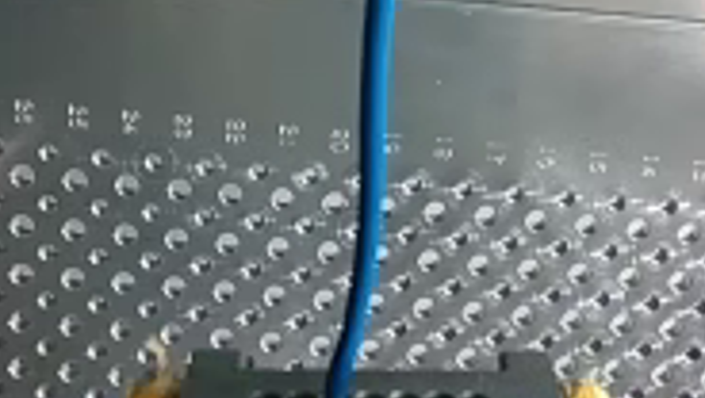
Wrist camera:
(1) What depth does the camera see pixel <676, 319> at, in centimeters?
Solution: About 46.2 centimeters
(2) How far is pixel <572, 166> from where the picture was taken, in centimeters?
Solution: About 44.5 centimeters
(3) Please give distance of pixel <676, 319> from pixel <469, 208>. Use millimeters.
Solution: About 97 millimeters
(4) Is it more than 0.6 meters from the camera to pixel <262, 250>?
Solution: No
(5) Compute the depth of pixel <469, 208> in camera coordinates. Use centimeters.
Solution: About 44.8 centimeters
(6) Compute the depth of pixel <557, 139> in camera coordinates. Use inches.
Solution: About 17.4 inches
